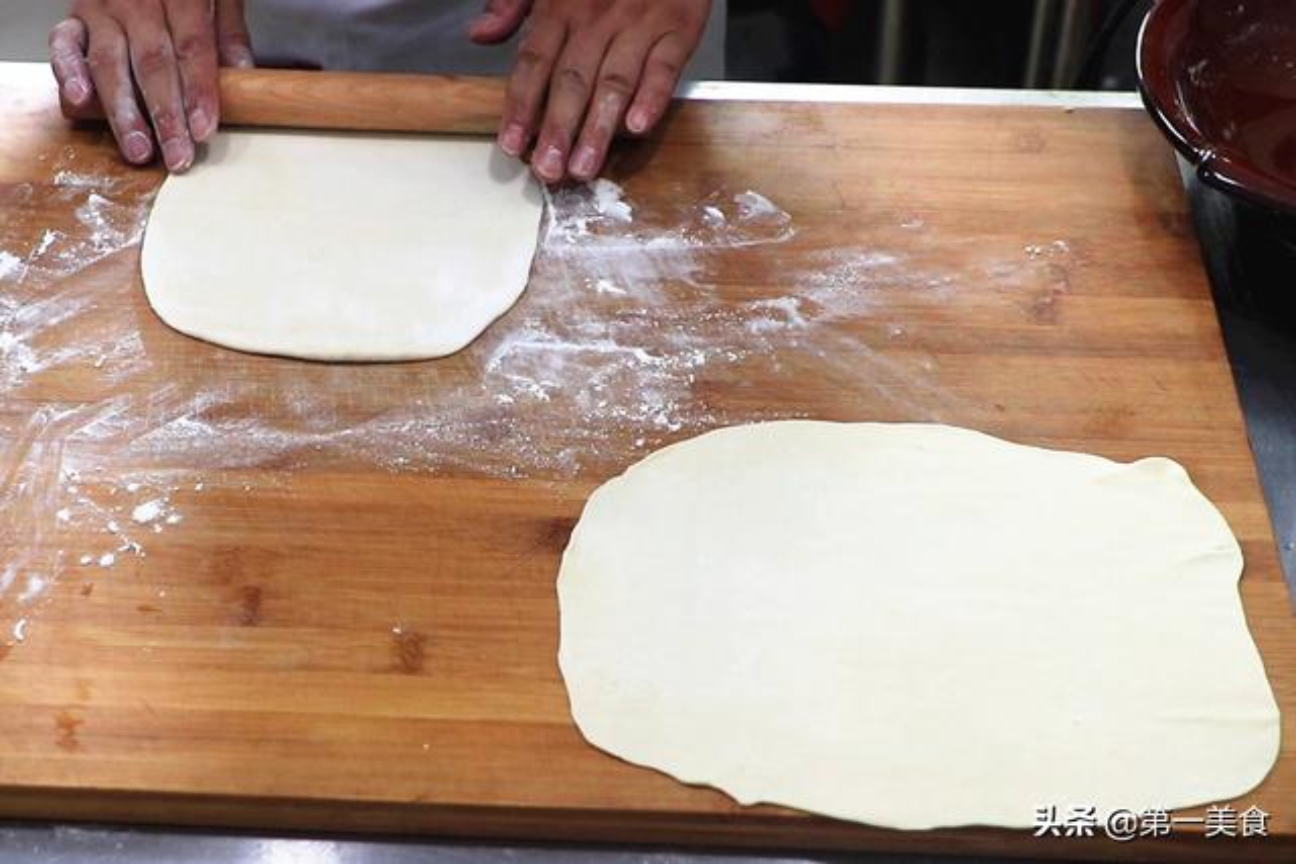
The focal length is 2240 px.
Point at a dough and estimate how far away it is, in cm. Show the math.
Position in the image: (912, 628)
Edge pixels: (559, 591), (1258, 664)
Apparent span = sqrt((1258 - 559)^2 + (664 - 591)^2) = 703 px
True span: about 31.8 cm
Depth = focal length * true span / apparent span = 2240 * 31.8 / 703 = 101.3 cm
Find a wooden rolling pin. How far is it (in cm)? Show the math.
Position in the image: (351, 102)
Edge pixels: (63, 106), (501, 106)
Apparent span = 501 - 63 = 438 px
True span: about 24.4 cm
Depth = focal length * true span / apparent span = 2240 * 24.4 / 438 = 124.8 cm
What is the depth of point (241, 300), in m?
1.163
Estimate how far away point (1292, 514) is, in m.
1.078
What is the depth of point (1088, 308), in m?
1.152
